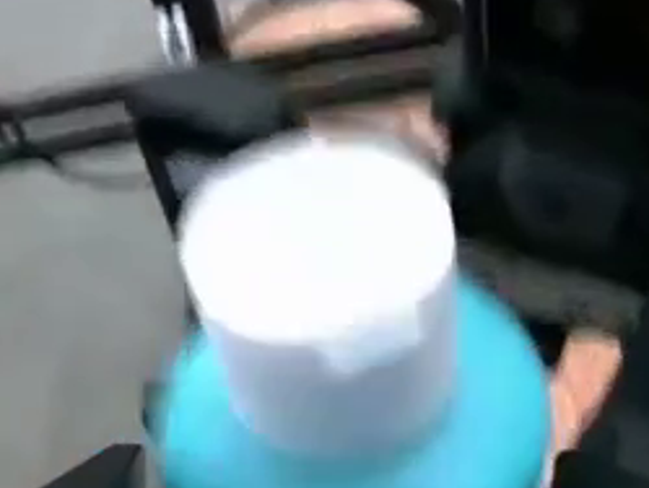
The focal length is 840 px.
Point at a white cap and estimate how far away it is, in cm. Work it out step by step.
Location: (318, 227)
Endpoints: (193, 294), (453, 294)
Size in pixels = 453 - 193 = 260 px
True size ~ 2.5 cm
Depth = focal length * true size / size in pixels = 840 * 2.5 / 260 = 8.1 cm
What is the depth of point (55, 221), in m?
2.02
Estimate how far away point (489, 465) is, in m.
0.10
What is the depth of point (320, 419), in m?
0.09
